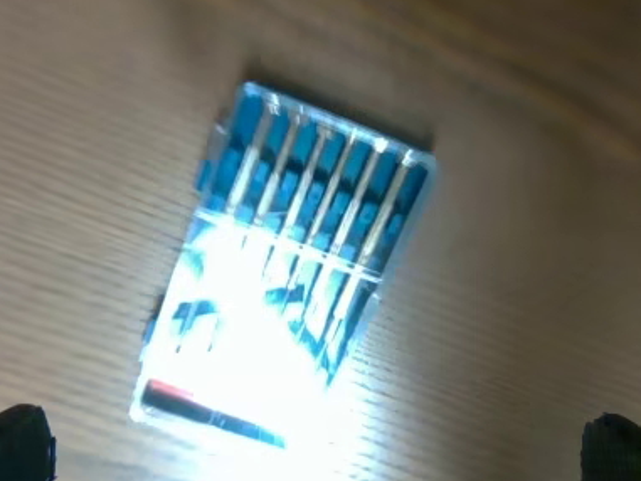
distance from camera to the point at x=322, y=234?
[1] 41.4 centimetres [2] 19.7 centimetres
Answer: 2
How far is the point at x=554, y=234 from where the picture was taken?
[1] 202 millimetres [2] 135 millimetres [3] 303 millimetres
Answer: 1
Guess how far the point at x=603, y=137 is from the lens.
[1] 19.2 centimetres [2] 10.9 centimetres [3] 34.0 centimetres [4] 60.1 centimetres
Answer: 1
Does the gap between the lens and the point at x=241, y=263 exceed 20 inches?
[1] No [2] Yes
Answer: 1
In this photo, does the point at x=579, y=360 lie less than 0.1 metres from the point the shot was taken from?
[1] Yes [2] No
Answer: 2
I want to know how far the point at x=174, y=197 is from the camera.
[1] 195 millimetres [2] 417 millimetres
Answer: 1
